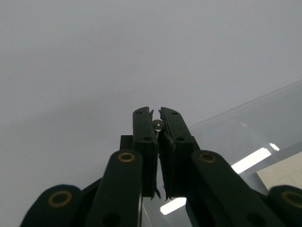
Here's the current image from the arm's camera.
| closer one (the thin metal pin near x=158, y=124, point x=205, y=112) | the thin metal pin near x=158, y=124 |
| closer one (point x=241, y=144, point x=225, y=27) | point x=241, y=144 |
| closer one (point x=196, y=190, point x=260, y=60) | point x=196, y=190 |
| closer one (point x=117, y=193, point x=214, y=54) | point x=117, y=193 |
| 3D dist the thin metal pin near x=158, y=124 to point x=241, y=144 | 0.095 m |
